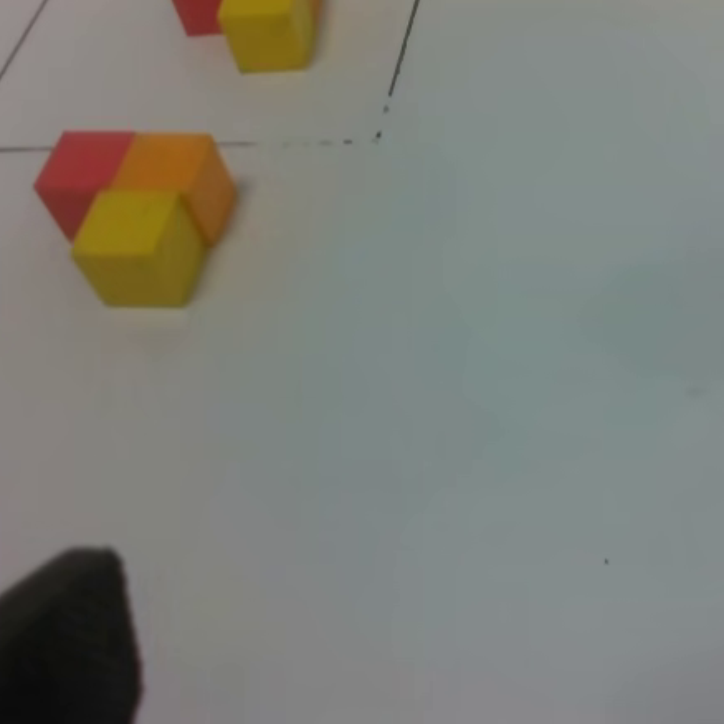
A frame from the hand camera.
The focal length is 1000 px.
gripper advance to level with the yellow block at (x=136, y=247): 34.1 cm
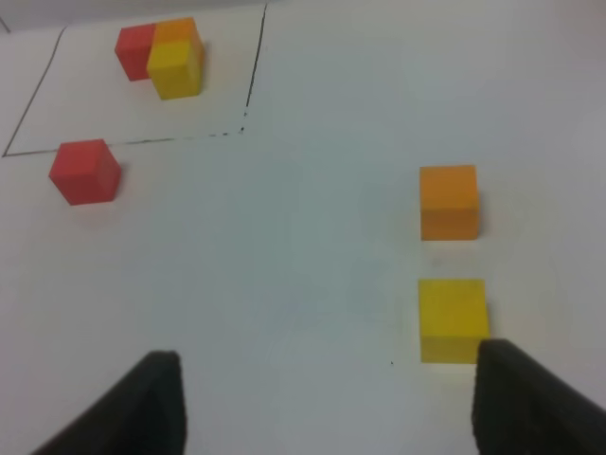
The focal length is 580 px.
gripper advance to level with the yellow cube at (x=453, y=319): 20.1 cm
